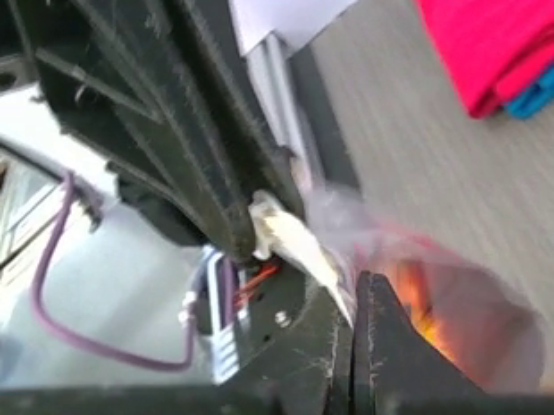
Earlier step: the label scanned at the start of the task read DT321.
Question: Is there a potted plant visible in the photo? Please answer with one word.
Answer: No

Question: Point x=456, y=283 and point x=31, y=177: which one is nearer to the camera?
Answer: point x=456, y=283

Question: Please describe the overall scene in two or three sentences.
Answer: The photo is a close, somewhat blurry view past the dark mechanical parts of a gripper, which appears to be holding or touching a translucent, plastic-like item with orange and pinkish colouring. A greyish-brown surface with a fine grain lies beneath, with bright pinkish-red and blue material in the upper right corner. A curved purple cable and a pale, shiny area appear on the left.

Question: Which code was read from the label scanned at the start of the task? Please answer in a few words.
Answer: The code was DT321.

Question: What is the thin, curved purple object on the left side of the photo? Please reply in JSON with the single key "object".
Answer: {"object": "cable"}

